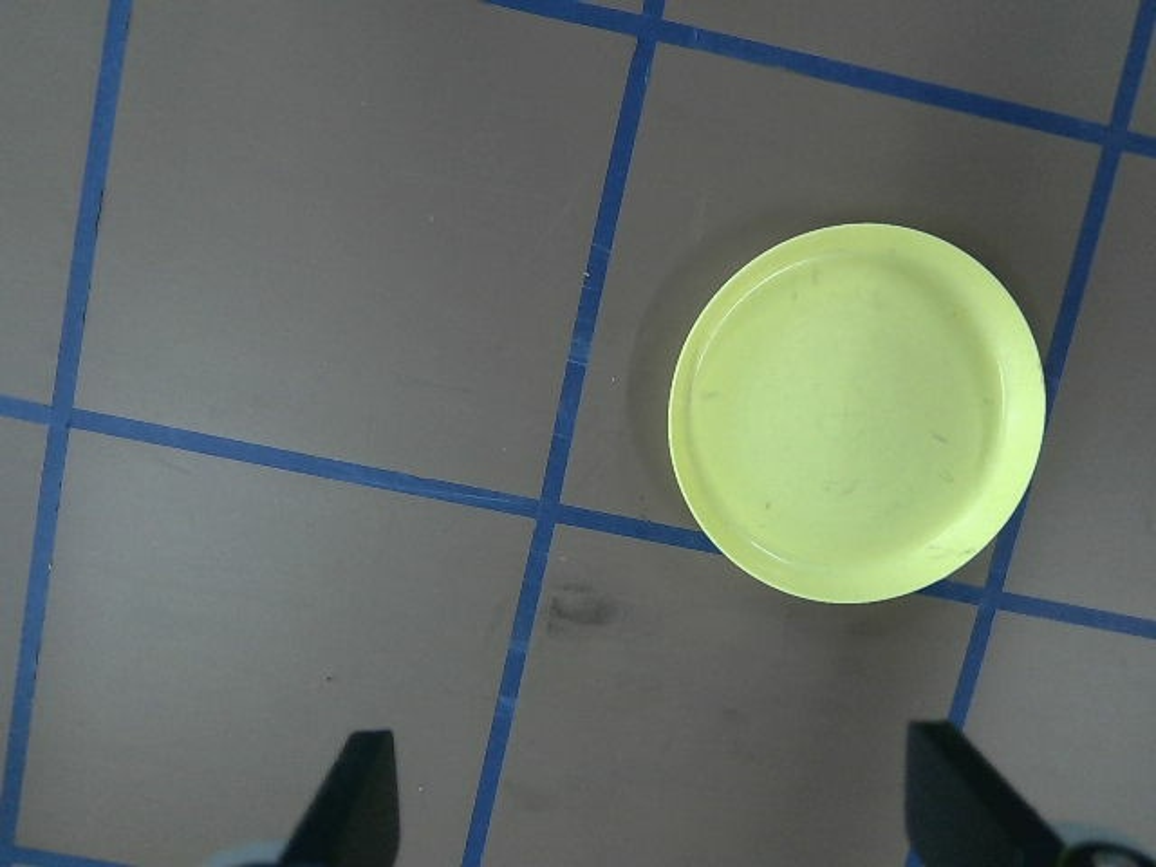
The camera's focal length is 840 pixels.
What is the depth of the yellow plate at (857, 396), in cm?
41.3
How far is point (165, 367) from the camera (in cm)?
40.8
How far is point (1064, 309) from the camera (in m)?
0.418
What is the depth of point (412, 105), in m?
0.395
